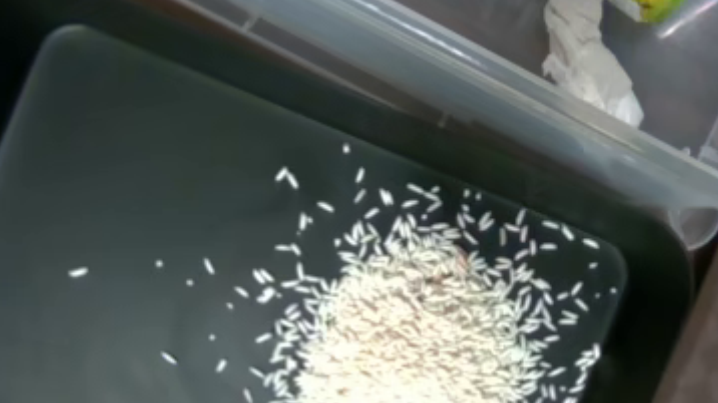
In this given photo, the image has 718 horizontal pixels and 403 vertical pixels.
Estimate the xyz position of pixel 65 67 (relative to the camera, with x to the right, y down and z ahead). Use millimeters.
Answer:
(-111, -51, 275)

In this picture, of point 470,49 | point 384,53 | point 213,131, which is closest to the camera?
point 470,49

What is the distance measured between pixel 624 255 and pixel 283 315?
14.1cm

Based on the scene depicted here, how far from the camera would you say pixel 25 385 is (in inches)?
10.60

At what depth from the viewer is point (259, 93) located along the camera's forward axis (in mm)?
268

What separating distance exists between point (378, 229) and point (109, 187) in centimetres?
10.5

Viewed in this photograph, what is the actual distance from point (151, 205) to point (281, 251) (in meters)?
0.05

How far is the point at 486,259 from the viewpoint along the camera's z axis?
0.26m

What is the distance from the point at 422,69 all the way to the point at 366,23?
0.122ft

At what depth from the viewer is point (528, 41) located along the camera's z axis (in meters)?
0.26

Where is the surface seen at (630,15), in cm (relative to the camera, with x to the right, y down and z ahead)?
(10.8, -7.5, 25.3)

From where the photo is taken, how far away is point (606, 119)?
0.532 ft

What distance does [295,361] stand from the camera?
0.26 m

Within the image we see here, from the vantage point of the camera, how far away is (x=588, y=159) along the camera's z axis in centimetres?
22.3

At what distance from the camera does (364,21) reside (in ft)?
0.56

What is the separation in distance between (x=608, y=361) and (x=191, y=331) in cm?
17.0

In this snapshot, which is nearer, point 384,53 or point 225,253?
point 384,53

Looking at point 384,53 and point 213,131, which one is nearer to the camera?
point 384,53

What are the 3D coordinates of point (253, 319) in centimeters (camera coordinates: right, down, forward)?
(-4.1, 4.7, 26.5)

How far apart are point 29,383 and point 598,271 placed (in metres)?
0.23

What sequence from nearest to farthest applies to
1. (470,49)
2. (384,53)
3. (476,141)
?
(470,49), (384,53), (476,141)

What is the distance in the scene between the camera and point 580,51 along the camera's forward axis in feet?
0.78
